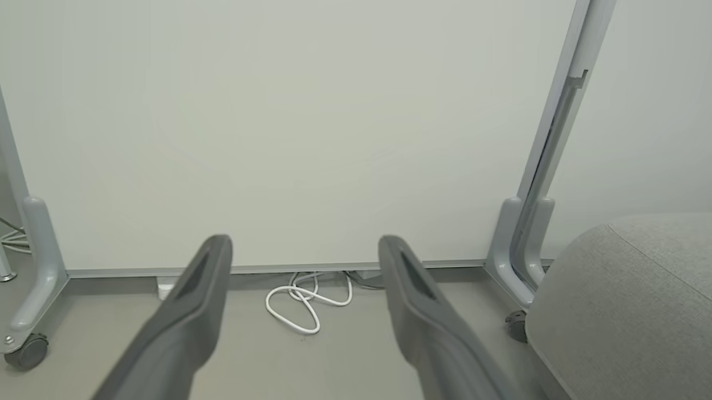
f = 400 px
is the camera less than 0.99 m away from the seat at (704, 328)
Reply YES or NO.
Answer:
YES.
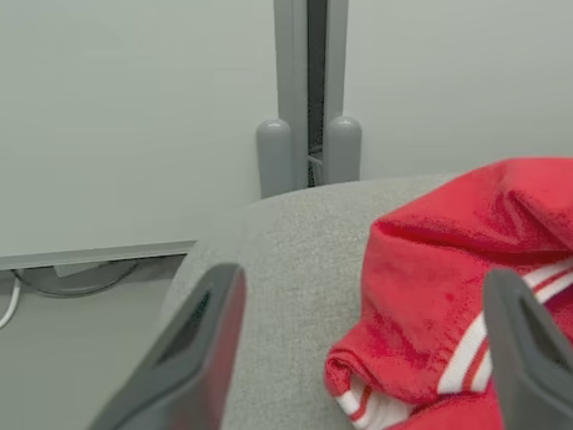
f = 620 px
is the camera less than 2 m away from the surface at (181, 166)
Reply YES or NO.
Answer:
YES.
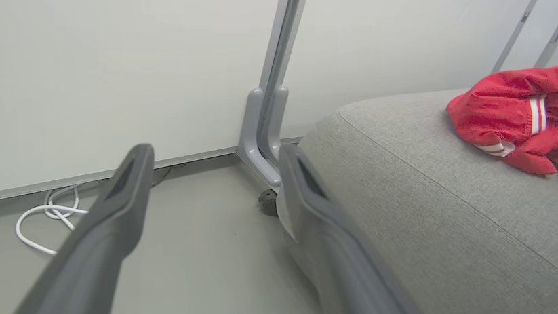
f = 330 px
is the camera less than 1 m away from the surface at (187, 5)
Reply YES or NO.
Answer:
YES.
